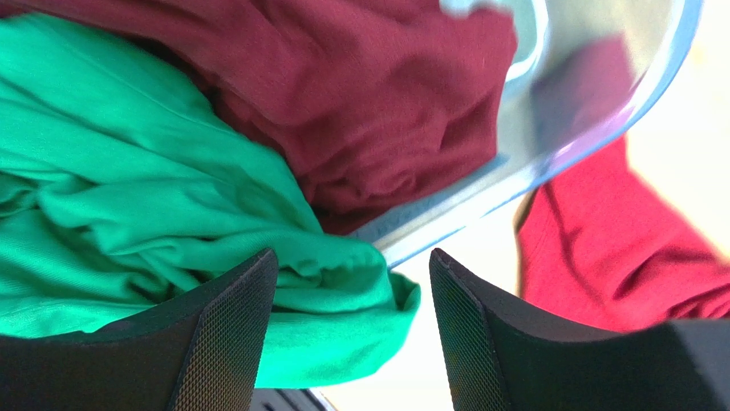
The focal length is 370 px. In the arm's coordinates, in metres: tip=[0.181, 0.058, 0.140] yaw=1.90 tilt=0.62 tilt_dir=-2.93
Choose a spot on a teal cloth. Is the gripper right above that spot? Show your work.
Teal cloth: at (148, 198)
Where the gripper would land: (347, 214)
Gap right in the picture ≈ -0.076 m
Gap up in the picture ≈ 0.025 m
Picture right, in the arm's axes = (cos(yaw), sin(yaw)) = (cos(1.90), sin(1.90)) = (-0.323, 0.946)
Picture up, in the arm's axes = (-sin(yaw), cos(yaw)) = (-0.946, -0.323)
Move = gap right × picture right + gap up × picture up = -0.076 × (-0.323, 0.946) + 0.025 × (-0.946, -0.323) = (0.001, -0.080) m
Target = tip + move = (0.181, 0.058) + (0.001, -0.080) = (0.182, -0.022) m
Distance to move = √(0.001² + (-0.080)²) = 0.080 m
Lined up (within 0.02 m)? 0.080 ≥ 0.02, so no
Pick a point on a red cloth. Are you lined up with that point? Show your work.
Red cloth: at (624, 272)
Where the gripper would land: (347, 214)
Gap right in the picture ≈ 0.215 m
Gap up in the picture ≈ -0.064 m
Picture right, in the arm's axes = (cos(yaw), sin(yaw)) = (cos(1.90), sin(1.90)) = (-0.323, 0.946)
Picture up, in the arm's axes = (-sin(yaw), cos(yaw)) = (-0.946, -0.323)
Move = gap right × picture right + gap up × picture up = 0.215 × (-0.323, 0.946) + (-0.064) × (-0.946, -0.323) = (-0.009, 0.224) m
Target = tip + move = (0.181, 0.058) + (-0.009, 0.224) = (0.172, 0.282) m
Distance to move = √((-0.009)² + 0.224²) = 0.224 m
Lined up (within 0.02 m)? 0.224 ≥ 0.02, so no
